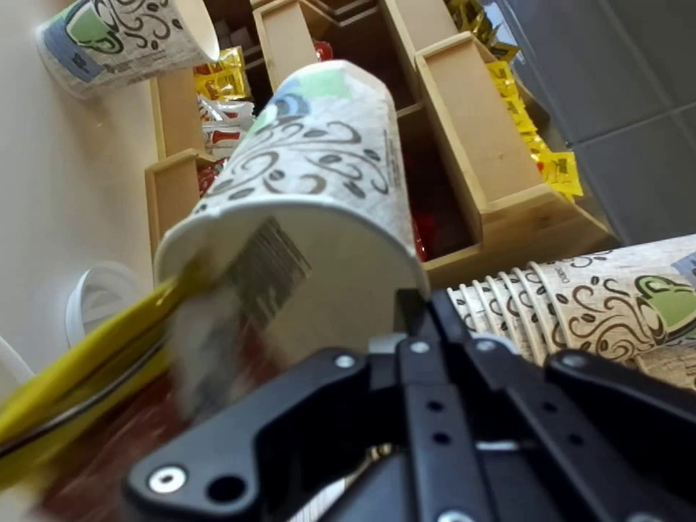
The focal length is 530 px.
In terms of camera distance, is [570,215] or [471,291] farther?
[570,215]

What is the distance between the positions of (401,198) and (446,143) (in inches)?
11.07

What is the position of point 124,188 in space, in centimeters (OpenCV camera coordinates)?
(-18.9, -6.1, 44.1)

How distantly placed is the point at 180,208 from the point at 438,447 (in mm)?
420

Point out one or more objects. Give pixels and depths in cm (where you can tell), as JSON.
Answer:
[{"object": "cup", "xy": [325, 152], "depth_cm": 16.5}, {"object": "blurred dark red sachet", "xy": [122, 441]}, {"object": "yellow sachet", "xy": [70, 391]}]

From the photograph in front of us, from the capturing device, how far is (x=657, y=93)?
0.643 meters

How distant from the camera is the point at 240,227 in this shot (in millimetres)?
149

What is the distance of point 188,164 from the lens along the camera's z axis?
1.564 ft

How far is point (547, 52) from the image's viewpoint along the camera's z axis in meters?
0.688

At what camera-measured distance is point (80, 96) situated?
1.339ft

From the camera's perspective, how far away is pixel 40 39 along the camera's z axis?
1.257ft

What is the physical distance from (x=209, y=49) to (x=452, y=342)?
34.7cm

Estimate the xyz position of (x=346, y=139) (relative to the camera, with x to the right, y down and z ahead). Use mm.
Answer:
(0, -40, 175)

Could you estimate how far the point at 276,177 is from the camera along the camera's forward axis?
0.153m

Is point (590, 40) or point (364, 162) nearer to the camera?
point (364, 162)

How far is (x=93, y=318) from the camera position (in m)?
0.337

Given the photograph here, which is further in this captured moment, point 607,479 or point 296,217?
point 296,217

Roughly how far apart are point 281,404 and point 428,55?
0.409m
